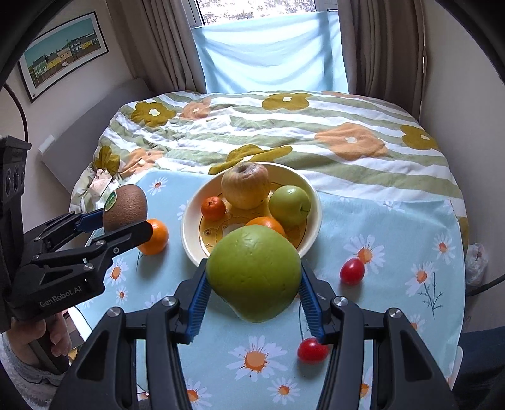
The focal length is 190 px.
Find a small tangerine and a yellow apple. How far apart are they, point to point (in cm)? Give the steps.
Small tangerine: pixel (213, 208), depth: about 28.2 cm
Yellow apple: pixel (245, 184), depth: about 25.3 cm
Gap in the image plane: about 5.6 cm
Depth gap = 28.2 - 25.3 = 2.9 cm
Straight-line distance = sqrt(gap in the image plane^2 + depth gap^2) = sqrt(5.6^2 + 2.9^2) = 6.3 cm
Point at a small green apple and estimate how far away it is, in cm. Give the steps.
Position in the image: (289, 205)
Edges: (275, 190), (305, 220)
Apparent span = sqrt((305 - 275)^2 + (220 - 190)^2) = 42 px
Real span: about 5.5 cm
Distance = focal length * real span / apparent span = 190 * 5.5 / 42 = 24.9 cm
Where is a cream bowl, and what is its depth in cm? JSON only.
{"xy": [189, 218], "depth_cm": 28.7}
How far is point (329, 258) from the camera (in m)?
0.236
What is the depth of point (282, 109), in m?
0.856
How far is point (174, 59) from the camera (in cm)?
102.2
